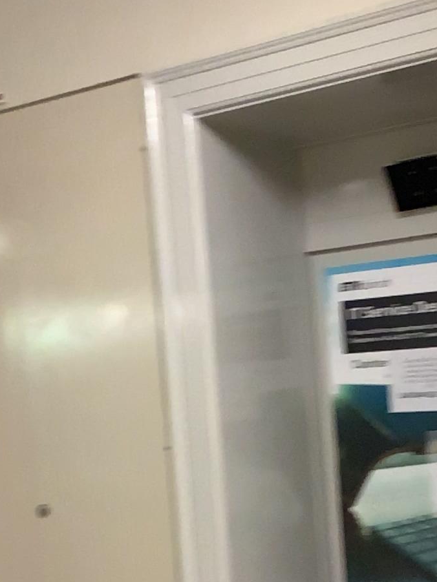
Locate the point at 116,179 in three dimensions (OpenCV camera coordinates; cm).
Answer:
(-33, -36, 341)

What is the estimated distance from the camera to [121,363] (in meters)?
3.38

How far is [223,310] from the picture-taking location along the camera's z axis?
3187 mm

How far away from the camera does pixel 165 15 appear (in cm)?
331

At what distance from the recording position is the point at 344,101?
3.19m

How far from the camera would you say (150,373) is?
3318 millimetres

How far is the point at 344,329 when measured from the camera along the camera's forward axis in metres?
3.59

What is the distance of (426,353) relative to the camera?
3438 mm

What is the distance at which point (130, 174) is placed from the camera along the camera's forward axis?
3373 millimetres

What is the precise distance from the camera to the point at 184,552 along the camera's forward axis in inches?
126
